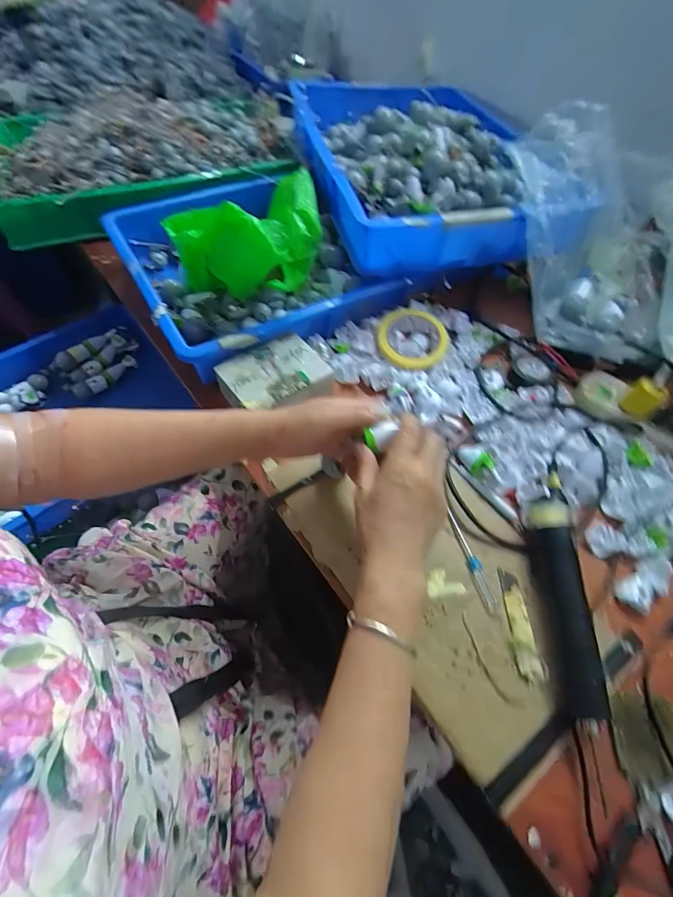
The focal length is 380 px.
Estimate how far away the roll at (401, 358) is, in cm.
56.0
